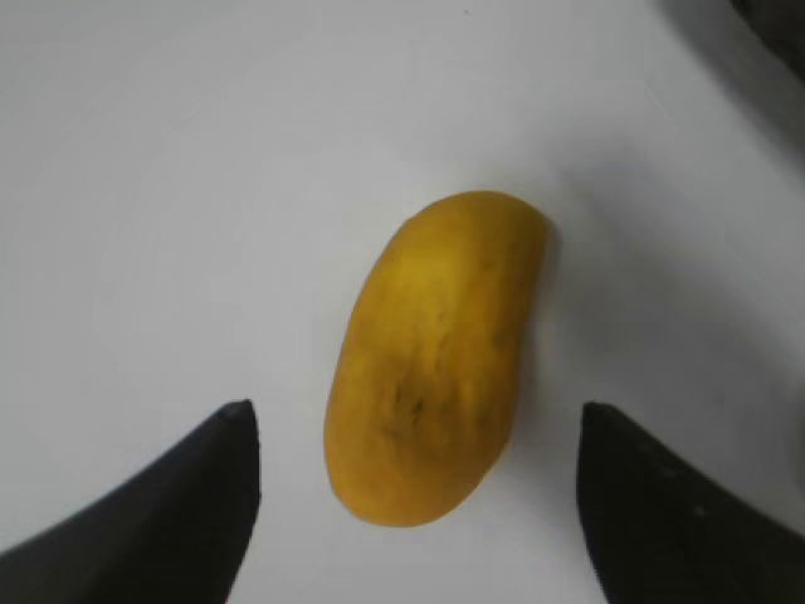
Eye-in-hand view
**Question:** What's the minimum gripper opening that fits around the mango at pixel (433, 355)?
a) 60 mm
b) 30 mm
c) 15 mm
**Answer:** a)

